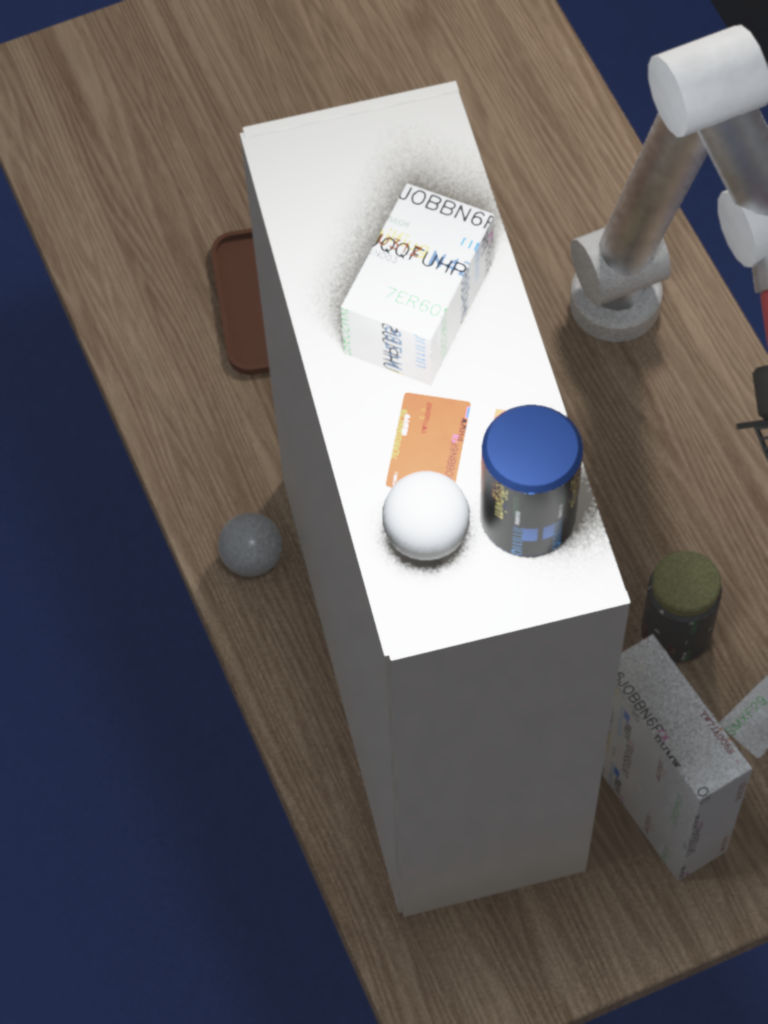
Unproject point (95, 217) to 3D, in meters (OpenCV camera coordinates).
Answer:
(-0.328, -0.335, 2.702)

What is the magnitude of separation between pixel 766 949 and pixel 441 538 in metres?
1.659

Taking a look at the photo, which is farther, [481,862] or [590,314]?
[590,314]

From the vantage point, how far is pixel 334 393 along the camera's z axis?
1.874 meters

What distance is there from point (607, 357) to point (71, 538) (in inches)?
47.36

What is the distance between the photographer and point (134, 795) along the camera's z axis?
3.361 metres

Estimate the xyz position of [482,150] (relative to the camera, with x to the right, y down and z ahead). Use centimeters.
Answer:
(11.3, -41.5, 273.3)

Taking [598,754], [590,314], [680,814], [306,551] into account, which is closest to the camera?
[598,754]

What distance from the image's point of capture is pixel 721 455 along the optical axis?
8.345 feet

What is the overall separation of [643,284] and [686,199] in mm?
1310

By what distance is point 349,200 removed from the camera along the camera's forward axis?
6.424 ft

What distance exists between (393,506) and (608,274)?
0.821 meters

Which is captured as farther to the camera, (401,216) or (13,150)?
(13,150)

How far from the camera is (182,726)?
11.179ft

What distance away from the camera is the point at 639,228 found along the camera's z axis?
238.7 cm

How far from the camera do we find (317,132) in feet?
6.530

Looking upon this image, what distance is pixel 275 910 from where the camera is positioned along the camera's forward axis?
129.08 inches
